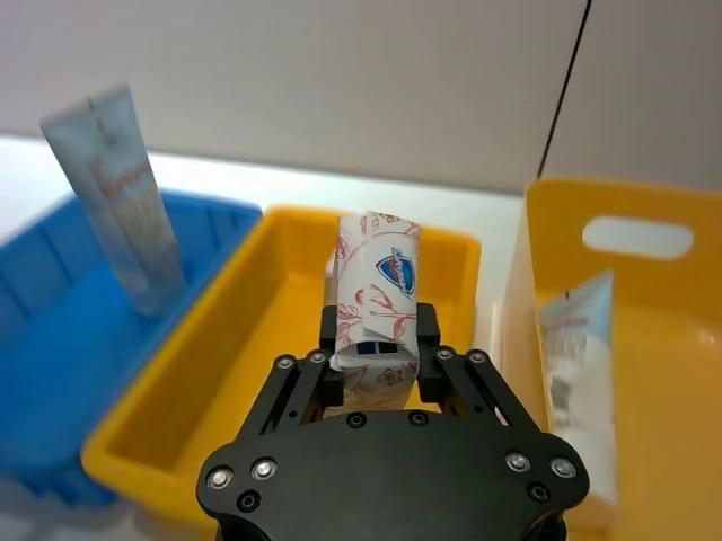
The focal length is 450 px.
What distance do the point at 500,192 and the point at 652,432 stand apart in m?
0.316

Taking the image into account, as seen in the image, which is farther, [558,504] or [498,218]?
[498,218]

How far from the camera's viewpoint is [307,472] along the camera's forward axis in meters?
0.109

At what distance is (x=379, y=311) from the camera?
0.151m

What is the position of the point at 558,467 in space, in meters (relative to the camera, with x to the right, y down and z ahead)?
(0.049, 0.050, 0.111)

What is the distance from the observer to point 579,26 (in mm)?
395

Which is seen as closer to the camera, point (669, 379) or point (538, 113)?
point (669, 379)

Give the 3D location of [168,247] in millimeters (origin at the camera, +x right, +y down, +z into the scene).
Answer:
(-139, -16, 316)

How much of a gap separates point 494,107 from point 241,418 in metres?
0.385

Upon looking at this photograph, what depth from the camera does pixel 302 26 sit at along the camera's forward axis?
1.465ft

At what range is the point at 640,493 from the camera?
0.269 metres

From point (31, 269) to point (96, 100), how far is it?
19.0 centimetres

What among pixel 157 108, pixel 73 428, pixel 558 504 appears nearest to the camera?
pixel 558 504

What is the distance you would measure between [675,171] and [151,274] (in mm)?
523

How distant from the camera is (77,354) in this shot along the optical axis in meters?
0.348

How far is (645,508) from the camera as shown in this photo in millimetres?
262

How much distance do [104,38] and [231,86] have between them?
0.154m

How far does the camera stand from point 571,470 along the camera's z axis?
4.30 inches

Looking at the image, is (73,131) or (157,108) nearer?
(73,131)

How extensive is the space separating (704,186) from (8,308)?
26.72 inches

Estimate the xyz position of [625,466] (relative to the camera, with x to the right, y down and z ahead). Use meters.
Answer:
(0.168, 0.126, 0.281)

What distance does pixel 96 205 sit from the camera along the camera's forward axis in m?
0.265

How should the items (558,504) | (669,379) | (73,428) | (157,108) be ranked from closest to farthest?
1. (558,504)
2. (73,428)
3. (669,379)
4. (157,108)
